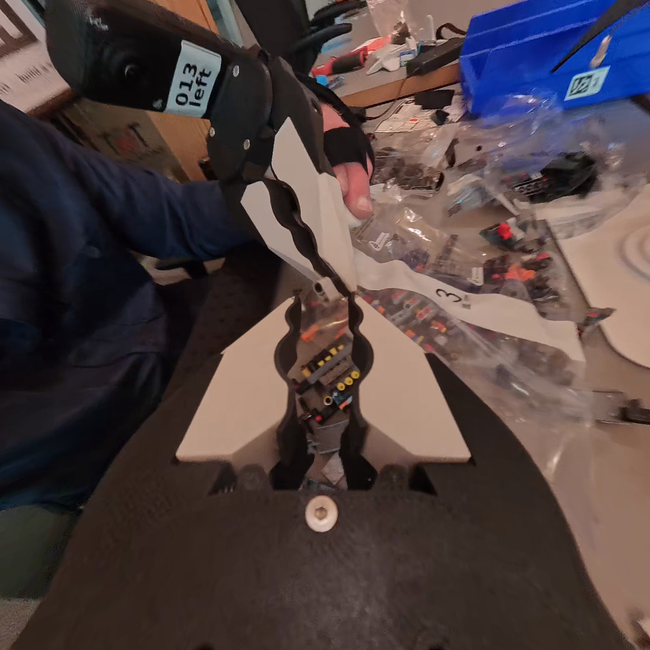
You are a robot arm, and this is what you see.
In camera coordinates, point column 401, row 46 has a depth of 65.5 cm.
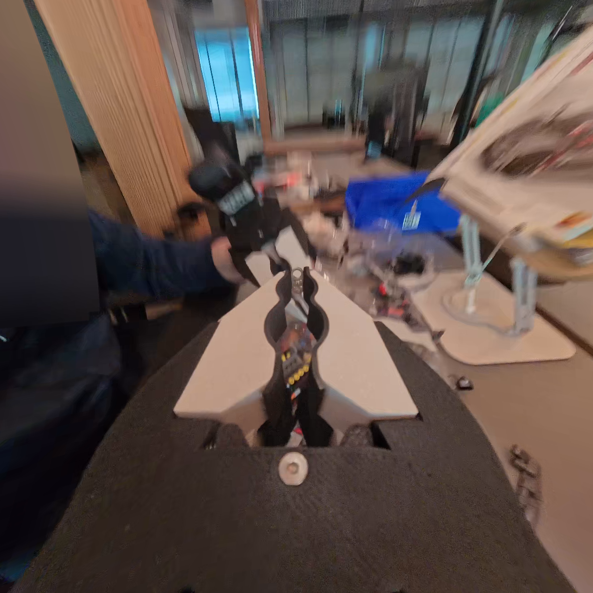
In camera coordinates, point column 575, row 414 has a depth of 27.3 cm.
